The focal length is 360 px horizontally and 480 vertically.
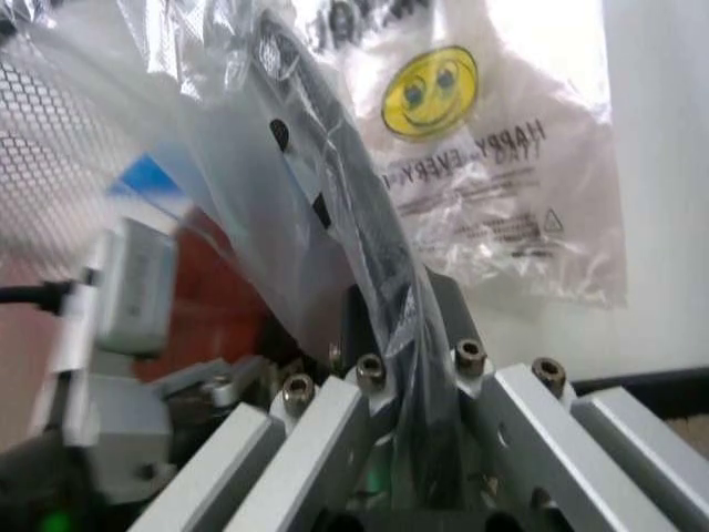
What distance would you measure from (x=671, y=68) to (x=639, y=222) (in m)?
0.116

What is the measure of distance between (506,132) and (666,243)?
21.8cm

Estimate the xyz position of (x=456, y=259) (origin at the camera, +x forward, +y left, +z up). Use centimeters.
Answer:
(39.5, -11.6, 0.8)

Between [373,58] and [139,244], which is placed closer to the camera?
[139,244]

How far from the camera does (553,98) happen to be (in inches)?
11.50

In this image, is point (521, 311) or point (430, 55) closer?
point (430, 55)

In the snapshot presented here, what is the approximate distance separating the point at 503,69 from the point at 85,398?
13.60 inches

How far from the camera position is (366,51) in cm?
39.5

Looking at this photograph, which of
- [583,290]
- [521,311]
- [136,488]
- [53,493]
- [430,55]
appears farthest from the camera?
[521,311]

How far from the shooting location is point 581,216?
0.300 metres

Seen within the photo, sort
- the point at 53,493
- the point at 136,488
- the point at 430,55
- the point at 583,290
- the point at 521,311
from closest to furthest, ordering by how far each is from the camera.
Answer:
the point at 53,493, the point at 136,488, the point at 583,290, the point at 430,55, the point at 521,311

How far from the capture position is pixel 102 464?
12.6 cm

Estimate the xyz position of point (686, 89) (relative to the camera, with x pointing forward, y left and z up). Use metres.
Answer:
(0.347, -0.325, 0.131)

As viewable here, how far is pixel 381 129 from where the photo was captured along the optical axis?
1.335ft

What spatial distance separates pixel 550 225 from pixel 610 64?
0.152 m

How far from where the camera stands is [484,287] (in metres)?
0.381

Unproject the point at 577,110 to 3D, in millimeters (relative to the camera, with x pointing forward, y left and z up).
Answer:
(281, -178, 94)

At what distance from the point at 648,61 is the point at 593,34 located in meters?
0.141

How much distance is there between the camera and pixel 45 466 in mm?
118

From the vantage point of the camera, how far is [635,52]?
0.350m

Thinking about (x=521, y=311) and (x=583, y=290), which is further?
(x=521, y=311)

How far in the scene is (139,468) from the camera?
0.451ft

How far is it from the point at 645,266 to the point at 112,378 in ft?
1.638
